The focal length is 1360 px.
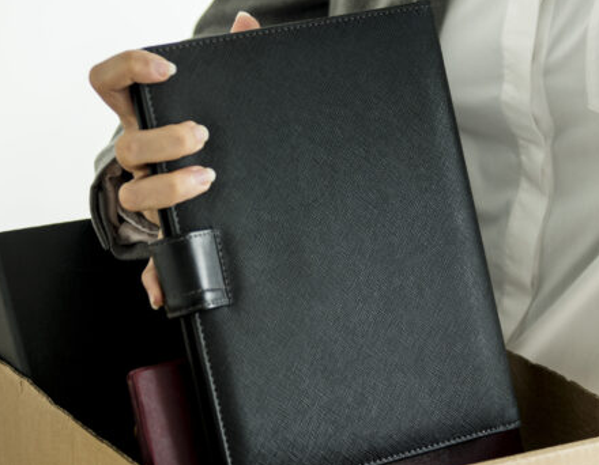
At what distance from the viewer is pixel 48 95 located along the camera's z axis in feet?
8.56

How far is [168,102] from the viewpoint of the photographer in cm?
84

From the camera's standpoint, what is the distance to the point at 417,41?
89 centimetres

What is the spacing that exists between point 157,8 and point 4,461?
192 cm

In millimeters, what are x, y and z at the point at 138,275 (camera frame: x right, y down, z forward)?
(-120, 32, 1040)

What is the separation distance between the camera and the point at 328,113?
86cm

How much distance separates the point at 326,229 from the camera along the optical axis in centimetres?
84

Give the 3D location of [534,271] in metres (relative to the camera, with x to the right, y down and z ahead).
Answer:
(0.19, 0.03, 1.09)

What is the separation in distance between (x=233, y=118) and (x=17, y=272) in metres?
0.23

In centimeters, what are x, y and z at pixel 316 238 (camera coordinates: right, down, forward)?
(1, 0, 84)

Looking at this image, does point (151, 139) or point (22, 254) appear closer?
point (151, 139)

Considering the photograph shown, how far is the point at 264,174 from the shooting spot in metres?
0.83

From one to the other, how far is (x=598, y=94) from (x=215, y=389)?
405mm

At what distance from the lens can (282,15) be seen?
48.3 inches

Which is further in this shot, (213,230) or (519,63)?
(519,63)

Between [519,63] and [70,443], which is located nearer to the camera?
[70,443]

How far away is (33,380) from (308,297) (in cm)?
24

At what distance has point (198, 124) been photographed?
829 mm

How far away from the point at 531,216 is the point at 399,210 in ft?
0.82

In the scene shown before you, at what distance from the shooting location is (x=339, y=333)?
0.83 meters

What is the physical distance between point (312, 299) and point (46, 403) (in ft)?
0.54
